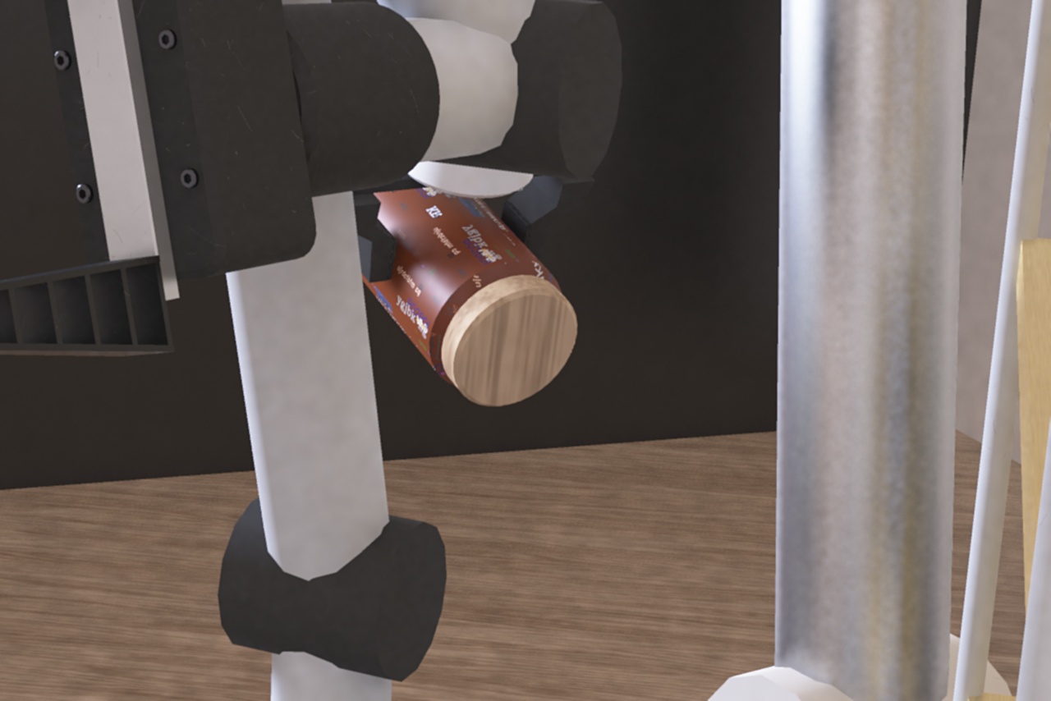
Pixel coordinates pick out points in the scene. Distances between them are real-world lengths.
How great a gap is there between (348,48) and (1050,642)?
320 mm

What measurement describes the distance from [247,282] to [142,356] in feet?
11.041

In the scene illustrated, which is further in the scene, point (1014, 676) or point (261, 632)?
point (1014, 676)

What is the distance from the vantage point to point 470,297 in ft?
2.930

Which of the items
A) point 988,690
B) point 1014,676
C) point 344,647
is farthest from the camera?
point 1014,676

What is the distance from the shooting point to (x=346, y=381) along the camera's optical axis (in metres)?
0.656

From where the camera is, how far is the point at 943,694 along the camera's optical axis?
732mm

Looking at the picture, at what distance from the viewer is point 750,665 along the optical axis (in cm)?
328.7

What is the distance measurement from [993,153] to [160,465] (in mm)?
1877

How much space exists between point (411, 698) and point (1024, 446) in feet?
8.885

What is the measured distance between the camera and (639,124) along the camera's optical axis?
13.769ft

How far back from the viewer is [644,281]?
429.7 cm

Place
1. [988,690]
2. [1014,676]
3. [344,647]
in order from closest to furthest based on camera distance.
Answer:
[344,647]
[988,690]
[1014,676]

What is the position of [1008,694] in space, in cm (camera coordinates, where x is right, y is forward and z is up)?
(17.6, 74.7, -12.5)

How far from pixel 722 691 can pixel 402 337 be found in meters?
3.402

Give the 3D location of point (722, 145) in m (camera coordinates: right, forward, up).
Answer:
(0.411, 4.281, 0.427)

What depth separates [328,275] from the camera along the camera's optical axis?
2.083ft

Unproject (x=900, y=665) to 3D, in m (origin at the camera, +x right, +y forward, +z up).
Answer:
(0.130, 0.715, -0.110)

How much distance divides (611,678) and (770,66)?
1.577m

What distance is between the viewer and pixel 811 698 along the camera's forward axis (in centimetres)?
71.1

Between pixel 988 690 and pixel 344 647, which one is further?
pixel 988 690

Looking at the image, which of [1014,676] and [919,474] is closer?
[919,474]

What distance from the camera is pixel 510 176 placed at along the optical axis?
900 mm
